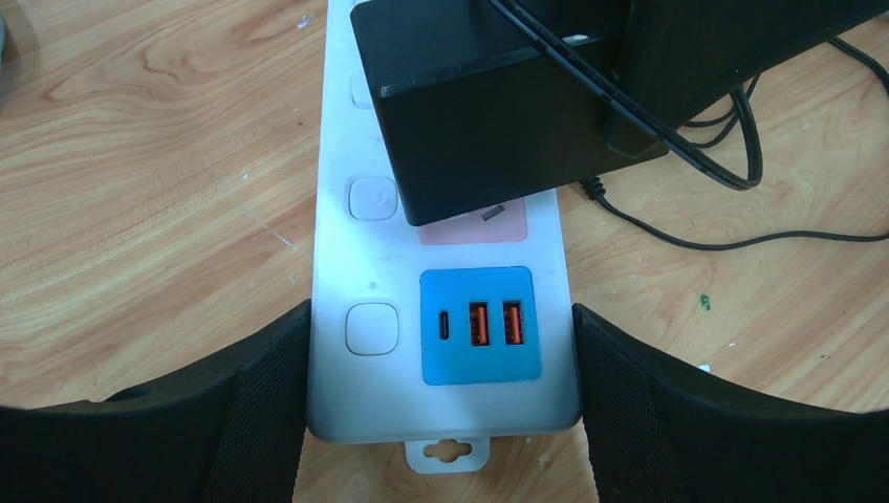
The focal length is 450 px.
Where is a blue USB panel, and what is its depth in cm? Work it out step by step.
Location: (480, 325)
Edges: (421, 328), (537, 324)
Apparent size = sqrt((537 - 421)**2 + (328 - 324)**2) = 116 px
Physical size ~ 3.4 cm
Depth = focal length * physical size / apparent size = 450 * 3.4 / 116 = 13.2 cm
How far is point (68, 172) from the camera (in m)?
0.18
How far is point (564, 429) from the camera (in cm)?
12.5
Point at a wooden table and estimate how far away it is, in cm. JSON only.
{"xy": [147, 169], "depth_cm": 17.9}
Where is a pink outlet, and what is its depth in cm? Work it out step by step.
Location: (504, 222)
Edges: (432, 245), (526, 218)
Apparent size = sqrt((526 - 432)**2 + (245 - 218)**2) = 98 px
Physical size ~ 3.1 cm
Depth = focal length * physical size / apparent size = 450 * 3.1 / 98 = 14.2 cm
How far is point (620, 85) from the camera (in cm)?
8.6
